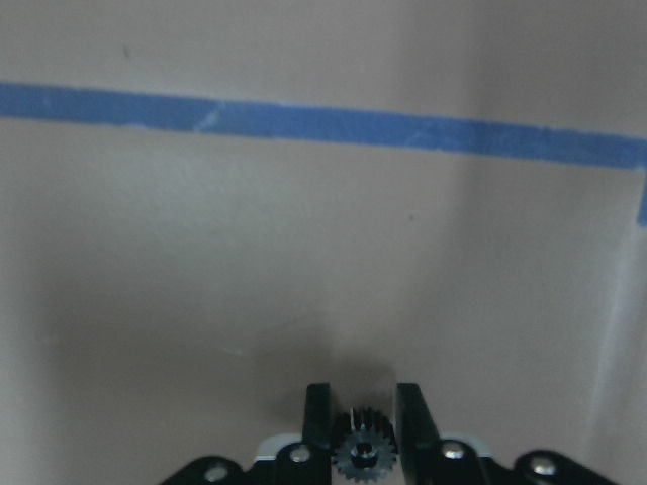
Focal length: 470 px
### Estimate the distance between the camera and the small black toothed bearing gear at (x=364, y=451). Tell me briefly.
Roughly 150 mm from the viewpoint.

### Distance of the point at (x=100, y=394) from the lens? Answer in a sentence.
It's about 157 mm away.

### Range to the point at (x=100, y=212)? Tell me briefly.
145 mm from the camera.

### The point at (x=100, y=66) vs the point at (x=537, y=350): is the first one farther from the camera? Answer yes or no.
no

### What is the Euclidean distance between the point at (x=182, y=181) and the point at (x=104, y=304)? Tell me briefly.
Around 48 mm.

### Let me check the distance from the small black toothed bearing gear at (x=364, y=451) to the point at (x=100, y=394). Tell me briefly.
90 mm

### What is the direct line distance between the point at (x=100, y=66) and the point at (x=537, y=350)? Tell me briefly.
Around 163 mm, point to point.

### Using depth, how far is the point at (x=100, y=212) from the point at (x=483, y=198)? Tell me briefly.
~119 mm

